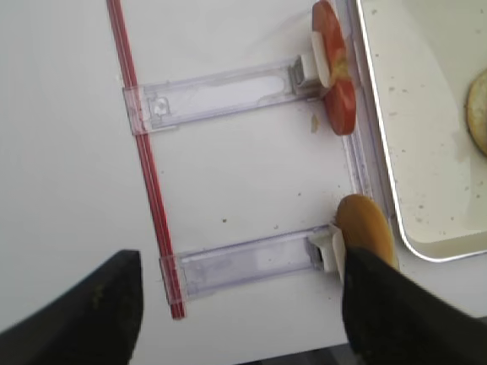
Which way to the tomato slice at column 339, row 100 from the tool tip, left or right?
Answer:
right
As viewed from the wrist camera, by how much is the tomato slice at column 339, row 100 above or below the gripper's line, in mm? Roughly is fine.
Answer:
up: 19 millimetres
Report the distance the tomato slice at column 339, row 100 lies ahead of the fingertips along the gripper's heading. In mm, please. Roughly is fine.
Answer:
~179 millimetres
